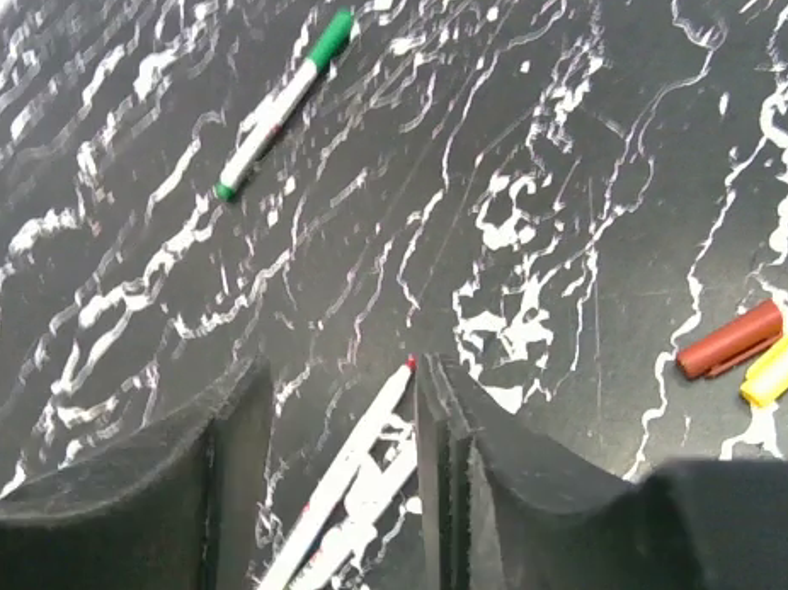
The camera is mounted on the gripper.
Input: Determine whether the green cap at (337, 33) or the brown cap at (754, 330) is closer to the gripper's fingertip.
Output: the brown cap
Input: The pen at (365, 436) within 10 inches of the fingers' ends? Return a boolean.
Output: true
